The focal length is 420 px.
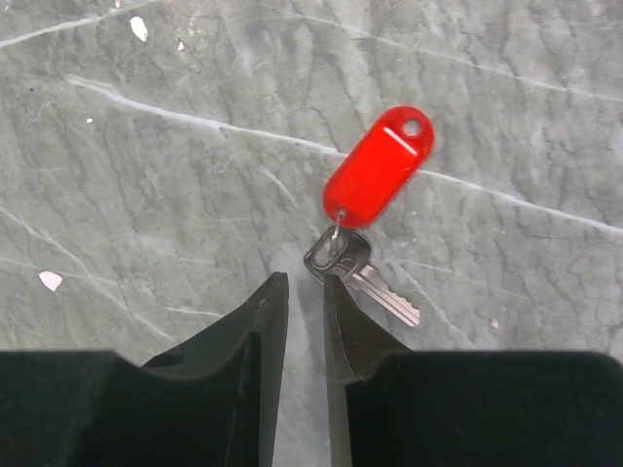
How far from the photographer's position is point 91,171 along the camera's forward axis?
0.531 feet

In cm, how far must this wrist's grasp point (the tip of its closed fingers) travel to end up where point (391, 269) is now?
3.7

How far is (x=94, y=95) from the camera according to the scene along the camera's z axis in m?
0.154

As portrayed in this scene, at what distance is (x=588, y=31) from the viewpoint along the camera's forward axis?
0.136 metres

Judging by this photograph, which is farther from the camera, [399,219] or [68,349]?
[68,349]

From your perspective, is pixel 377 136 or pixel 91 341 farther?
pixel 91 341

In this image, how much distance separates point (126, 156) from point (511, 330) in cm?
16.5

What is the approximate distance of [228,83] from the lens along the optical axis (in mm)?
149

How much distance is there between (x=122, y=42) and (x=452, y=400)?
6.34 inches

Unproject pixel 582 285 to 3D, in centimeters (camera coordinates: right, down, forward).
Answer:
(10.5, 2.0, 16.0)

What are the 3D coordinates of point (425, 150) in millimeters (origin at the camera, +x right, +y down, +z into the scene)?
(40, -29, 148)

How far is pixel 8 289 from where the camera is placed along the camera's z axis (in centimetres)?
17.9

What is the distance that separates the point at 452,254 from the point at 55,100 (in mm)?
158

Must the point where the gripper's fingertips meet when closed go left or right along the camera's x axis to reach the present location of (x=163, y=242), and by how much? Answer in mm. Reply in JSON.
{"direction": "left", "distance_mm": 56}

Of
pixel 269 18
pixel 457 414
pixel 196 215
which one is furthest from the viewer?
pixel 196 215

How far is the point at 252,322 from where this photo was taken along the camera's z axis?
0.322 feet

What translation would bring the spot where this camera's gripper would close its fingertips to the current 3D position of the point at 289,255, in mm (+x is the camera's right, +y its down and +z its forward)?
(-5, -9, 16)

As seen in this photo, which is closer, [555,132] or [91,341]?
[555,132]

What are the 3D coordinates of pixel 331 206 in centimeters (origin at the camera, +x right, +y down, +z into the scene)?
(0.7, -1.0, 15.5)

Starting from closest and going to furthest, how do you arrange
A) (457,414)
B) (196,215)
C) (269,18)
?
(457,414) < (269,18) < (196,215)

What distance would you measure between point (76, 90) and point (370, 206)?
0.377 feet

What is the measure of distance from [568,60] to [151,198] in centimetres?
15.7

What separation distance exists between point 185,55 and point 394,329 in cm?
13.0

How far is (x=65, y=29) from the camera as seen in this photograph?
0.148 meters

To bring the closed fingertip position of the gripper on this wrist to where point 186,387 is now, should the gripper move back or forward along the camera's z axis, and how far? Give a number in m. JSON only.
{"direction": "back", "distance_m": 0.106}

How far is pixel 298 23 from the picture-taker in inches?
5.60

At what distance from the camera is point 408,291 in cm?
16.6
